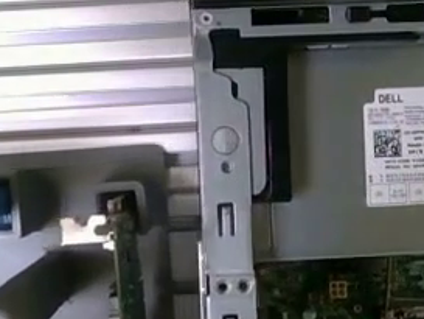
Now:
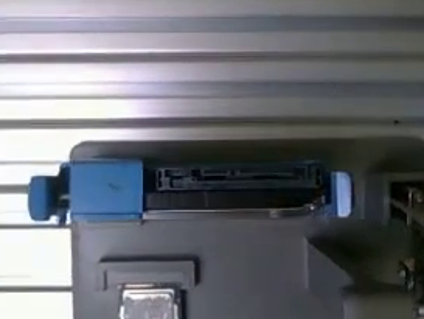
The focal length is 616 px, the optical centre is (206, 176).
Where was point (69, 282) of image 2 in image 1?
out of view
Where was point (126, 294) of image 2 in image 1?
out of view
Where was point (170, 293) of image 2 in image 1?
out of view
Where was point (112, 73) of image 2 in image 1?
out of view
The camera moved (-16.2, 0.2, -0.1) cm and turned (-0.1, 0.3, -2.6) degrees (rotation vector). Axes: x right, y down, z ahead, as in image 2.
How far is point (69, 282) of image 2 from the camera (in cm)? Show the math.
In image 1: out of view, so can't triangulate
Depth by eye ≈ 37.8 cm
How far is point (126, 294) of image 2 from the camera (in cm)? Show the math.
In image 1: out of view, so can't triangulate
Depth by eye ≈ 36.1 cm
